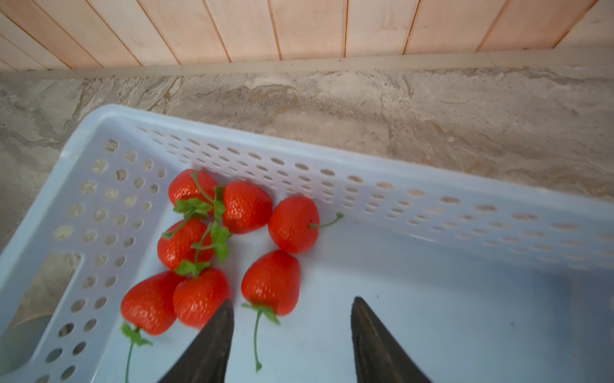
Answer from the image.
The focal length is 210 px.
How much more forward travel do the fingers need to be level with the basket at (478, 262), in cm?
The gripper's remaining advance to be level with the basket at (478, 262) is 5.2 centimeters.
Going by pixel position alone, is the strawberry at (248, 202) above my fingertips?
Yep.
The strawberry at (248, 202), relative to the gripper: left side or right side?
With the gripper as reference, the strawberry at (248, 202) sits to the left.
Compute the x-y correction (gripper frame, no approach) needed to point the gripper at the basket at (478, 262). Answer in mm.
To line the gripper up with the basket at (478, 262) in its own frame, it should move 128 millimeters right and 23 millimeters down.
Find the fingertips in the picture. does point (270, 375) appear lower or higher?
Point (270, 375) is lower in the picture.
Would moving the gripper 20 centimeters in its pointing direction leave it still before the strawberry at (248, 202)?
nope
